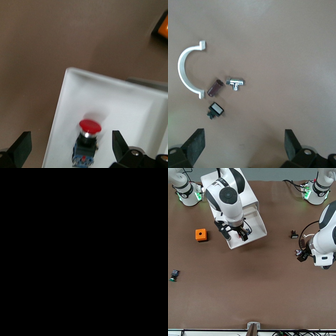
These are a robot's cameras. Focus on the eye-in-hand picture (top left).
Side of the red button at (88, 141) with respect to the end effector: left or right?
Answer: For the red button at (88, 141), it's right.
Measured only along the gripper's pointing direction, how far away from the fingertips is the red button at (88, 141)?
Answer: The red button at (88, 141): 2.6 in.
